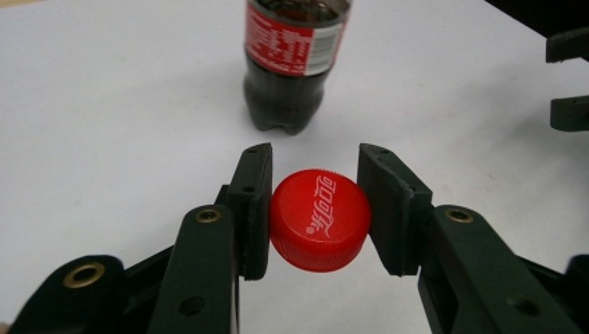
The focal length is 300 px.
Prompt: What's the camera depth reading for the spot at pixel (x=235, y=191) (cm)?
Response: 8

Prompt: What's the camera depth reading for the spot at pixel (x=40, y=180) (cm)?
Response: 19

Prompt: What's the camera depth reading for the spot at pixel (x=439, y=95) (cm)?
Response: 30

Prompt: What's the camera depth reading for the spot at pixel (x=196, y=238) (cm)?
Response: 6

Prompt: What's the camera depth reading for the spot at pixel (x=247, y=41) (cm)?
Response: 19

